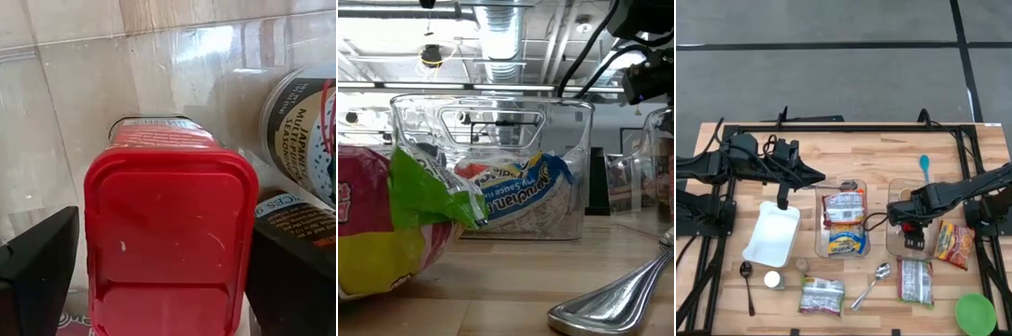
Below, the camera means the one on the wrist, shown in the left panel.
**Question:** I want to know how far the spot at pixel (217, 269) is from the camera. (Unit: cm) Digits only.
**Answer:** 8.9

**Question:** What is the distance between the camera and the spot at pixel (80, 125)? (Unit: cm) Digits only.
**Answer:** 15.8

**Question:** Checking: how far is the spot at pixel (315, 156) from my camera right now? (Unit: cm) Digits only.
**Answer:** 11.3

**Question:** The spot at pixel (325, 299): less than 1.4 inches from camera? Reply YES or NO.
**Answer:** NO.

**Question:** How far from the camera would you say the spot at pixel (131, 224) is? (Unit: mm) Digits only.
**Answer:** 81

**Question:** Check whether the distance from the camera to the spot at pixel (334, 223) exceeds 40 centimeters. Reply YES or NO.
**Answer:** NO.

